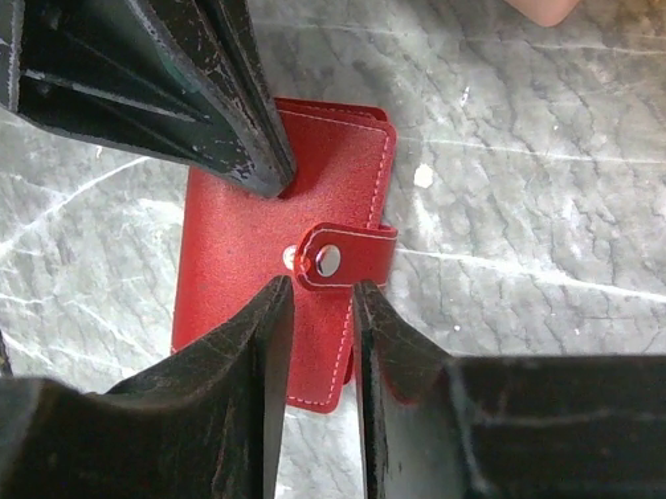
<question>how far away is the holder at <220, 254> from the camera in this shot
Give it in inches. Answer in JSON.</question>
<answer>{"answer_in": 8}</answer>
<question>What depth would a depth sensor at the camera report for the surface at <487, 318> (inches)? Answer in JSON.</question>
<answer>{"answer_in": 7}</answer>
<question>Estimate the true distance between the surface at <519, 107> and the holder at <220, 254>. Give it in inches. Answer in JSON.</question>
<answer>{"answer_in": 5}</answer>
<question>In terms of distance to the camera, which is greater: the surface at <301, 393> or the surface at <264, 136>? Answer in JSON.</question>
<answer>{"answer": "surface at <301, 393>"}</answer>
